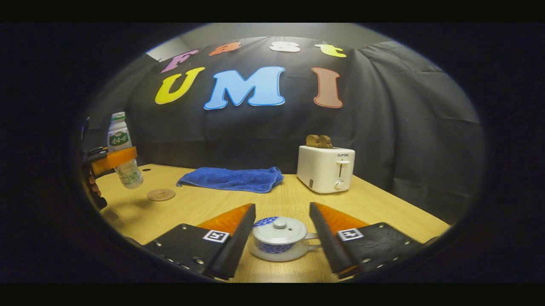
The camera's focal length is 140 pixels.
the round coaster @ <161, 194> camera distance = 11.5 inches
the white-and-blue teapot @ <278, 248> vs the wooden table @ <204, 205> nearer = The white-and-blue teapot
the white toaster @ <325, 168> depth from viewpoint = 13.5 inches
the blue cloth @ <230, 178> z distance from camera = 16.3 inches
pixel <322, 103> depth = 20.1 inches
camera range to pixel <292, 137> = 21.4 inches
